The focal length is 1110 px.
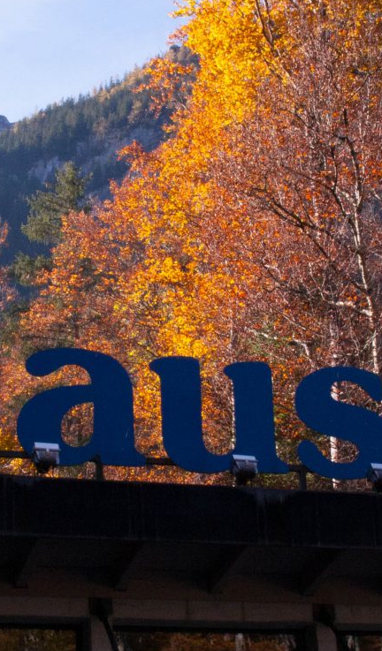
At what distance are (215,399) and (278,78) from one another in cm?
916

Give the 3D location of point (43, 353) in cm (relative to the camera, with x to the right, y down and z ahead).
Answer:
(-185, 36, 1392)

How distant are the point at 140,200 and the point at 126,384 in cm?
2747

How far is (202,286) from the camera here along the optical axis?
3158 cm

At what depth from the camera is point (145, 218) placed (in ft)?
127

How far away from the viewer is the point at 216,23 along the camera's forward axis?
34.8 m

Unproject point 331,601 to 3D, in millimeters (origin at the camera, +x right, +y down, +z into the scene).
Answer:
(1751, 3456, 13763)

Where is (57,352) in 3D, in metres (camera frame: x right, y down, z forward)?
(-1.69, 0.35, 13.99)

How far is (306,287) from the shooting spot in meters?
24.2

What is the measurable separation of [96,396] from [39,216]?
181 feet

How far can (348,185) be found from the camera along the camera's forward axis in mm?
25172

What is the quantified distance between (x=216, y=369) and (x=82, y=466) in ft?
42.0

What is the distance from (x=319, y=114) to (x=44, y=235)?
145 feet

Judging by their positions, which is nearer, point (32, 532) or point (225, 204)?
point (32, 532)

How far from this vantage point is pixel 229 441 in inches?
1105

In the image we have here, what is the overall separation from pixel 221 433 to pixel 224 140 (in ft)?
33.2

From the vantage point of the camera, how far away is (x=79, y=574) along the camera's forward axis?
1282 centimetres

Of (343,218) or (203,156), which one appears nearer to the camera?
(343,218)

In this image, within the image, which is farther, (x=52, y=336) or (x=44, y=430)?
(x=52, y=336)

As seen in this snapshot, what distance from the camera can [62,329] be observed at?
49537mm

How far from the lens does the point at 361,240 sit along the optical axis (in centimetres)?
2300

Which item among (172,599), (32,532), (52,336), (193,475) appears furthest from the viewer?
(52,336)

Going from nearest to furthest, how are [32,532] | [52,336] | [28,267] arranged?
1. [32,532]
2. [52,336]
3. [28,267]
